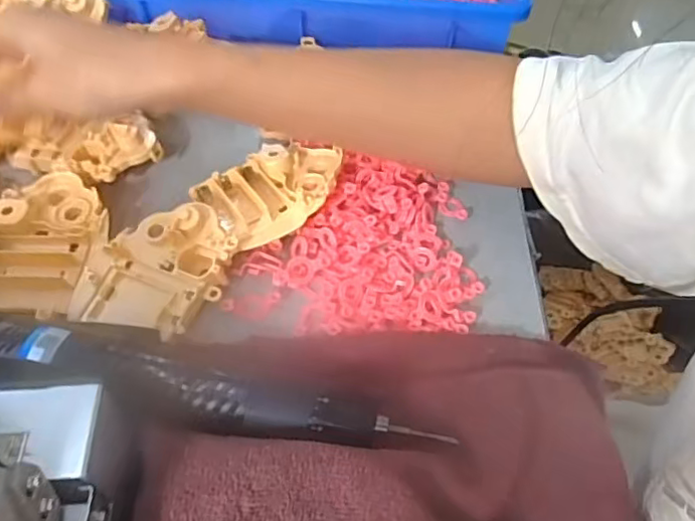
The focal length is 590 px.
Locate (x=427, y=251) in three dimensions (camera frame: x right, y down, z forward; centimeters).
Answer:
(5.2, -0.6, 38.1)

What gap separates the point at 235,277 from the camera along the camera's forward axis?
372 mm

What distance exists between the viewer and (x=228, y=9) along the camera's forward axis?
0.47 m

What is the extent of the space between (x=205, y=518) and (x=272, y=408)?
63 mm

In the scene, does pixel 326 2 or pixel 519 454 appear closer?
pixel 519 454

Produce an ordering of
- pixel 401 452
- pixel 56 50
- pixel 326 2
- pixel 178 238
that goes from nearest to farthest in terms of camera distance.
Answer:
1. pixel 401 452
2. pixel 56 50
3. pixel 178 238
4. pixel 326 2

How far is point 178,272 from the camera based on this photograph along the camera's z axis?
13.76 inches

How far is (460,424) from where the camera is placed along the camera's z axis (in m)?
0.31

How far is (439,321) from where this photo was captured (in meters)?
0.35

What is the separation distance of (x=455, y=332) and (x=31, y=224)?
0.27m

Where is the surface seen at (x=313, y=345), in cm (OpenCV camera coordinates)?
(-1.9, 4.7, 33.2)

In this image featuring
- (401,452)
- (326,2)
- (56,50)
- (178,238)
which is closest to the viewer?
(401,452)

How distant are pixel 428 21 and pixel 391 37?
0.124ft

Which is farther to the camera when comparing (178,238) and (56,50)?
(178,238)

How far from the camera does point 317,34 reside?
0.49 meters

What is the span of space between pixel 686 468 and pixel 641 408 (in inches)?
7.63

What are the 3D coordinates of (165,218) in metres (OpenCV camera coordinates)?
(-0.109, -0.025, 0.363)

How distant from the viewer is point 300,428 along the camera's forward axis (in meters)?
0.29

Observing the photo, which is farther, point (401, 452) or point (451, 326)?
point (451, 326)

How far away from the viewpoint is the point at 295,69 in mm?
321

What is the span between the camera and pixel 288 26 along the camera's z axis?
1.583 feet

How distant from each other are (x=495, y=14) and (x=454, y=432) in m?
0.33

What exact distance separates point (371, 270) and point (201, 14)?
26.2 cm
